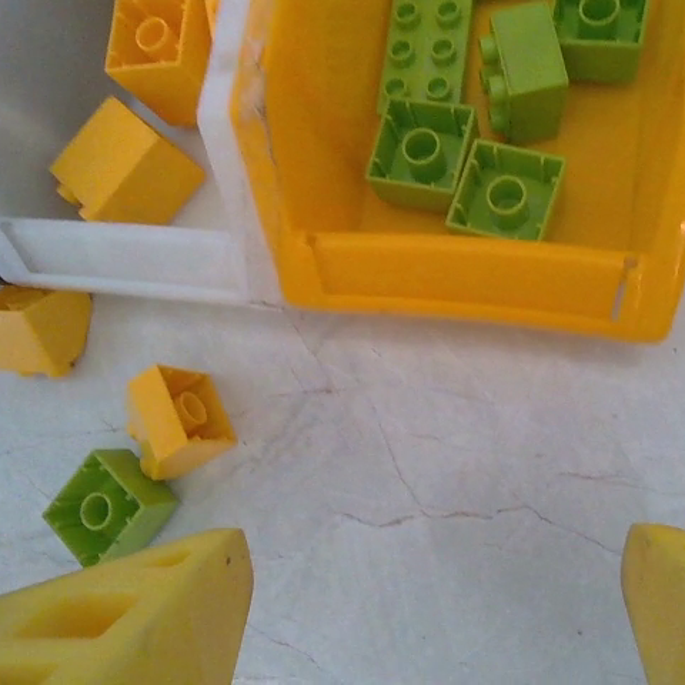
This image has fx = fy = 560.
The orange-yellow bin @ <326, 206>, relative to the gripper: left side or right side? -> left
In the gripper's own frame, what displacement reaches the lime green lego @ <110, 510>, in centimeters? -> left: 11.5 cm; down: 6.9 cm; forward: 8.5 cm
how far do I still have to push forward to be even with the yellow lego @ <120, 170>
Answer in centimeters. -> approx. 14.7 cm
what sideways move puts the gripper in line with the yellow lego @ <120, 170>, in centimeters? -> left: 11.6 cm
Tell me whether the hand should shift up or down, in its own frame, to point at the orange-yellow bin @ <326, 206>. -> up
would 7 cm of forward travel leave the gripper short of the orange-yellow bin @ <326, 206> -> yes
